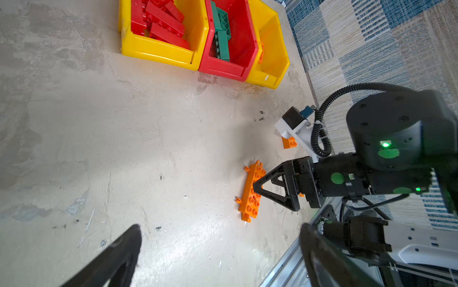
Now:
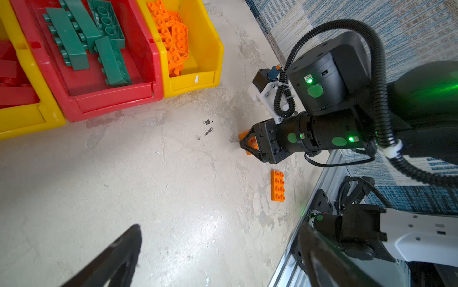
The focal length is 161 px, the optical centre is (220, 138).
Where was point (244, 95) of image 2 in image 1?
[286, 106]
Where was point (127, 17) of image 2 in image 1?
[241, 24]
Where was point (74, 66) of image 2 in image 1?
hidden
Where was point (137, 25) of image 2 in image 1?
[248, 30]
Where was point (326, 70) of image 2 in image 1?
moved
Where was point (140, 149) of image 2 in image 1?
[222, 109]
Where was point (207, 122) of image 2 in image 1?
[261, 112]
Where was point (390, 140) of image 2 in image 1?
moved
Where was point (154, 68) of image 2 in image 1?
[251, 58]
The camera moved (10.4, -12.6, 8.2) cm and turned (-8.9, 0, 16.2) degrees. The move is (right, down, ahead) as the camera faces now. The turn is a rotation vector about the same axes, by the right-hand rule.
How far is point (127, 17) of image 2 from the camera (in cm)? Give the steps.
In image 1: (241, 24)
Lens distortion: small, but non-square pixels can throw off triangulation
Depth by eye ≈ 22.9 cm
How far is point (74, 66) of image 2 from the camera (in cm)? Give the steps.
In image 1: hidden, so can't triangulate
Depth by eye ≈ 21.7 cm
